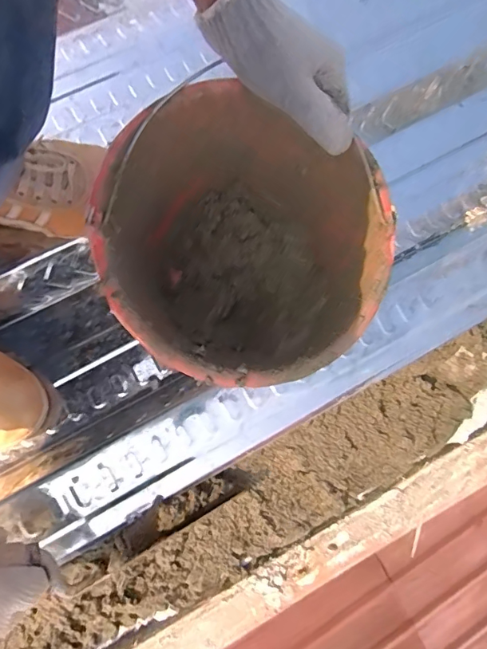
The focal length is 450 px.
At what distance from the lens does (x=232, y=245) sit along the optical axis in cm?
48.5

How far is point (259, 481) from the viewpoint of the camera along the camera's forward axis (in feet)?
1.529

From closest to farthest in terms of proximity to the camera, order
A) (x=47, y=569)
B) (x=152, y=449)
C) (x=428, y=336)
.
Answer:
(x=47, y=569) < (x=152, y=449) < (x=428, y=336)

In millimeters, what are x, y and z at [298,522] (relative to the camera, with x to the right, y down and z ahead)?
(56, 204, 463)

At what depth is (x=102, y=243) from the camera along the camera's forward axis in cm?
34.6

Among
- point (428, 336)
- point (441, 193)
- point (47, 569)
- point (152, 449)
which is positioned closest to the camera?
point (47, 569)

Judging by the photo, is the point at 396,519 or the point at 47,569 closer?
the point at 47,569

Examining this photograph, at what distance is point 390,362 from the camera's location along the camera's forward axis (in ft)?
1.537

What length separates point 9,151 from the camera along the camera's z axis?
35.9cm

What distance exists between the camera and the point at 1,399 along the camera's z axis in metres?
0.437

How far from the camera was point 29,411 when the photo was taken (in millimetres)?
444

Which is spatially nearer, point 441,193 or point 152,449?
point 152,449

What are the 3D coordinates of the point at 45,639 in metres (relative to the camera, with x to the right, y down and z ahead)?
(-0.190, 0.302, 0.430)

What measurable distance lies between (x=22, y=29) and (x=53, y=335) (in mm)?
311

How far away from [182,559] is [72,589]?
0.117 metres

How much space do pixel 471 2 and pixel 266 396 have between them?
56.2cm

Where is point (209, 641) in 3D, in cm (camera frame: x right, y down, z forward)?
(-3.4, 31.7, 45.0)

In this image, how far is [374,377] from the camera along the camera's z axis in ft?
1.529

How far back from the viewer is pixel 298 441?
0.478m

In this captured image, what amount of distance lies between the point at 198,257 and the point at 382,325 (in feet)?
0.695

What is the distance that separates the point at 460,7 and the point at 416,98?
0.123 m

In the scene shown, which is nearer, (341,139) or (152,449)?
(341,139)

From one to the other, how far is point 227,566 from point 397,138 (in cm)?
54.0
